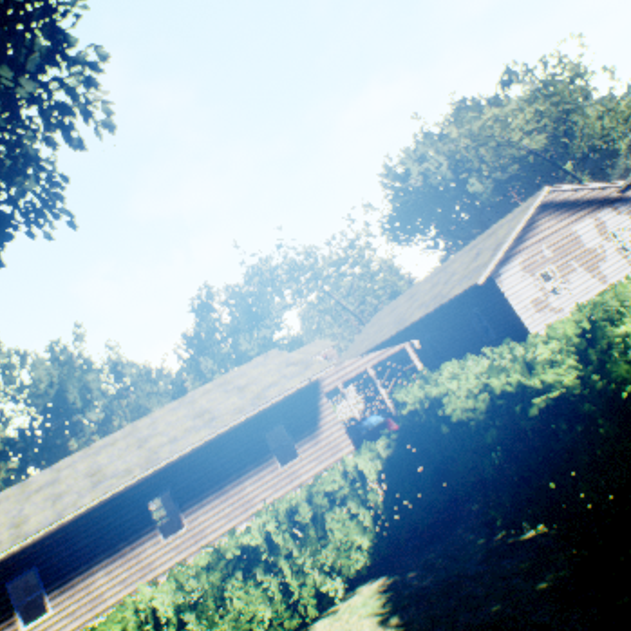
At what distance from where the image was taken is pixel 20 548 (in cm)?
2054

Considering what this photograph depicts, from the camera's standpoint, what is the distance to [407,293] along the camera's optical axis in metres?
40.2

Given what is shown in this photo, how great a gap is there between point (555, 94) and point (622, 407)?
84.9 meters

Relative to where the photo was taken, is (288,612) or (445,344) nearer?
(288,612)

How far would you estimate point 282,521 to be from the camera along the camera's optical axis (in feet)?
45.4

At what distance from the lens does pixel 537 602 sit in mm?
9062

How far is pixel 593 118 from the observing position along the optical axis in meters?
71.9

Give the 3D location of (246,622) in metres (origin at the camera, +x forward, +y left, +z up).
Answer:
(12.31, 1.41, -5.85)

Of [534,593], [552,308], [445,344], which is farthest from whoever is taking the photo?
[445,344]

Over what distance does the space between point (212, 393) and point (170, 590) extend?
49.2ft

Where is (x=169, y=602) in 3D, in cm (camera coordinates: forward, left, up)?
(1218, 293, -551)

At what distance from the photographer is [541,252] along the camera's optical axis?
2726cm

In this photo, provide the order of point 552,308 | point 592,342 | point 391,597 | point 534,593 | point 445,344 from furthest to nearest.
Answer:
point 445,344
point 552,308
point 391,597
point 534,593
point 592,342

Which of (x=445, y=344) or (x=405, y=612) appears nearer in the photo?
(x=405, y=612)

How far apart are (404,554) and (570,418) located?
863 centimetres

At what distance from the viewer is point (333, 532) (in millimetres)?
13494

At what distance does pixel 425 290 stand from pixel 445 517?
21.2 metres

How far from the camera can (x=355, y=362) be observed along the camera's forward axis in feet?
85.2

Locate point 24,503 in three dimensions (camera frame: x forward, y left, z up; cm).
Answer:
(2274, 1123, -705)

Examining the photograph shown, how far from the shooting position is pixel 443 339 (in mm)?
31540

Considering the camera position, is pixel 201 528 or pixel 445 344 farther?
pixel 445 344

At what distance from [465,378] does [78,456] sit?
67.9ft

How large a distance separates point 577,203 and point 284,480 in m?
19.0
